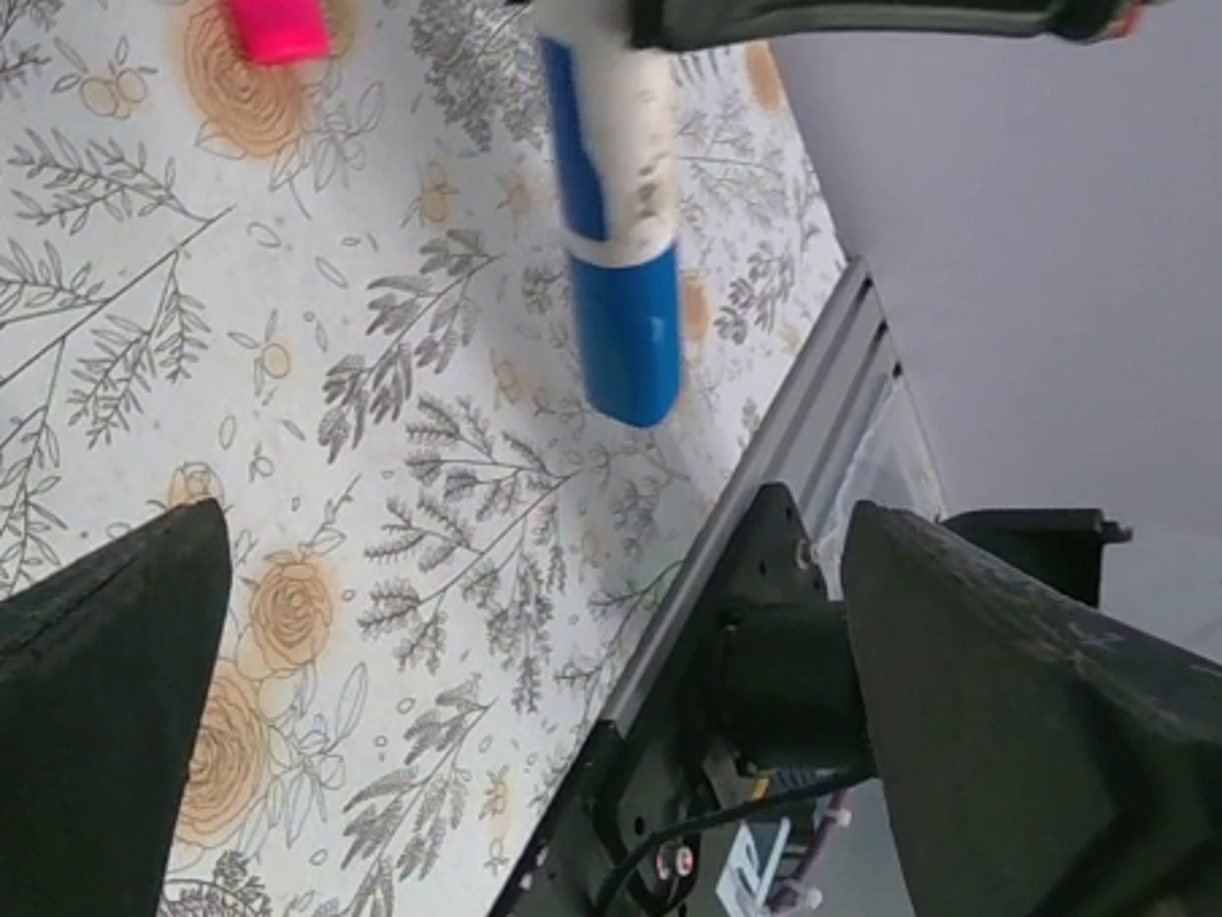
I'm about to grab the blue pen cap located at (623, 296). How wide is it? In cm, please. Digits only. 1.3
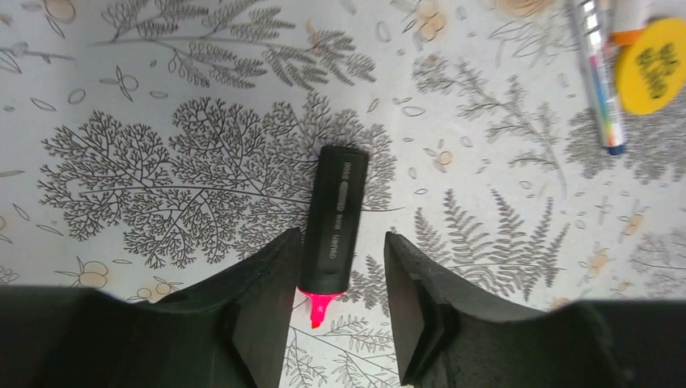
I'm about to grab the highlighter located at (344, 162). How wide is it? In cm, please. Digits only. 2.5
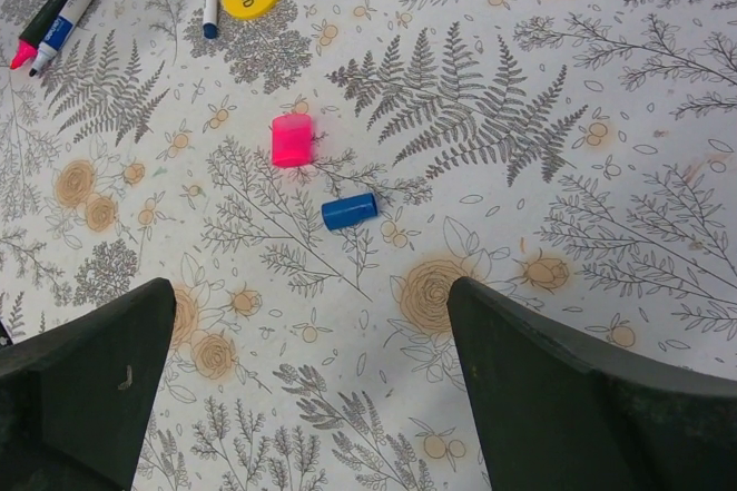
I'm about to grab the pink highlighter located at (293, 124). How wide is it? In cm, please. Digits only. 2.5
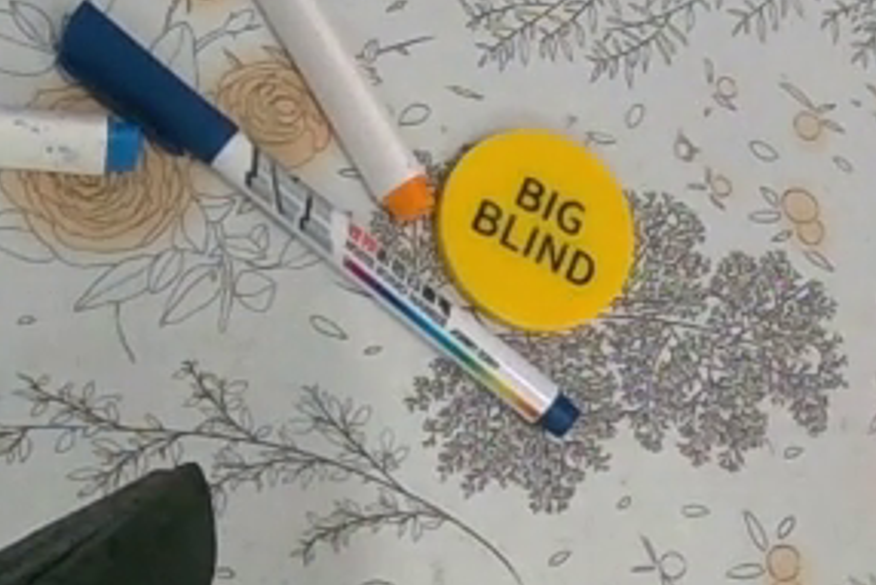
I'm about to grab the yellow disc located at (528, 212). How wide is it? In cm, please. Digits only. 4.9
